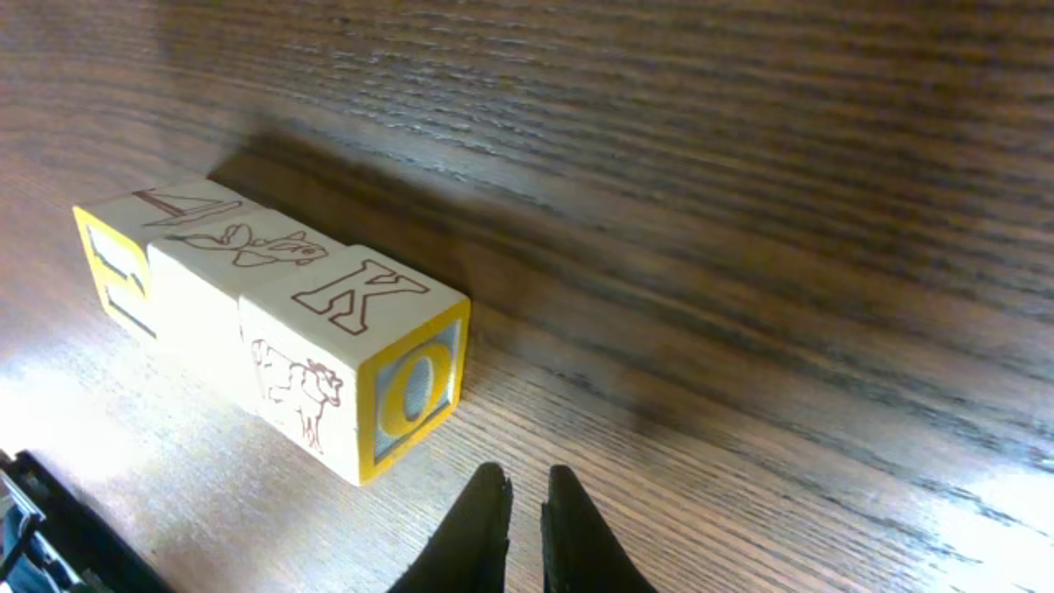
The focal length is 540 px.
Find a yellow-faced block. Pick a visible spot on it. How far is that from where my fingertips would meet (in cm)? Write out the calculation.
Where the fingertips would meet: pixel (521, 491), depth: about 9.5 cm
Yellow-faced block: pixel (137, 216), depth: about 11.8 cm
Ahead = object depth - fingertip depth = 11.8 - 9.5 = 2.3 cm
Right of the fingertips: about -8.5 cm
Down from the fingertips: about -5.2 cm
Total distance = sqrt(ahead^2 + right^2 + down^2) = sqrt(2.3^2 + (-8.5)^2 + (-5.2)^2) = 10.2 cm
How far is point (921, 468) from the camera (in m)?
0.072
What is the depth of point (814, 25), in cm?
6.1
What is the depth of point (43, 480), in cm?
44.9
